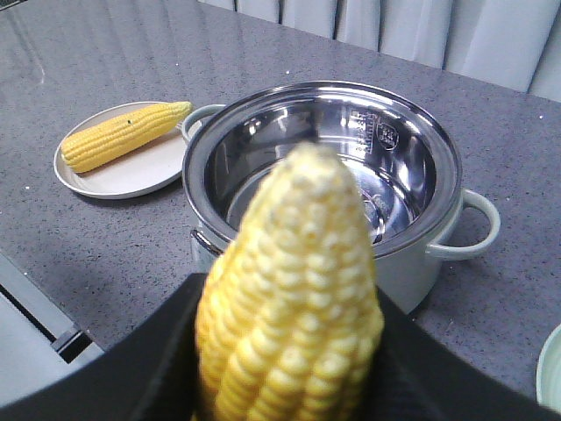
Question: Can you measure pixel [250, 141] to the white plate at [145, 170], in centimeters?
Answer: 19.9 centimeters.

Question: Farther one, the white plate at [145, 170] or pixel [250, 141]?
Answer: The white plate at [145, 170].

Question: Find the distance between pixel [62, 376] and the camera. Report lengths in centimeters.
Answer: 64.5 centimeters.

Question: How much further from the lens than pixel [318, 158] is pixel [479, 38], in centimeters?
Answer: 57.8 centimeters.

